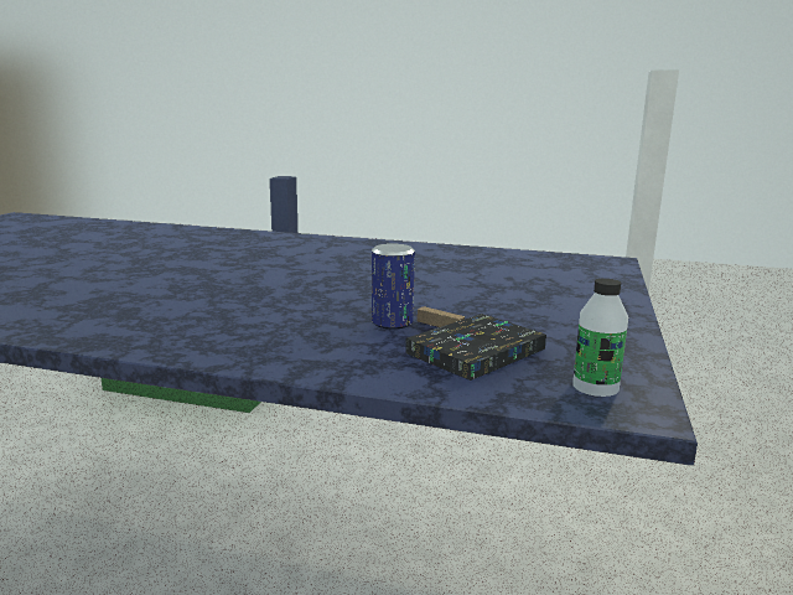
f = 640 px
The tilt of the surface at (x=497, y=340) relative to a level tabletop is 0°.
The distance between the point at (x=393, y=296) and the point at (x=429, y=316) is 7.4 cm.
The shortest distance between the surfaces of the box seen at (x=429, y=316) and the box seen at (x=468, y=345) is 0.8 cm.
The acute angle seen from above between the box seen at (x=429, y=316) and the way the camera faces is 53°.
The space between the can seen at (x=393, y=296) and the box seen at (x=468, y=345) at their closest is 7.3 cm.
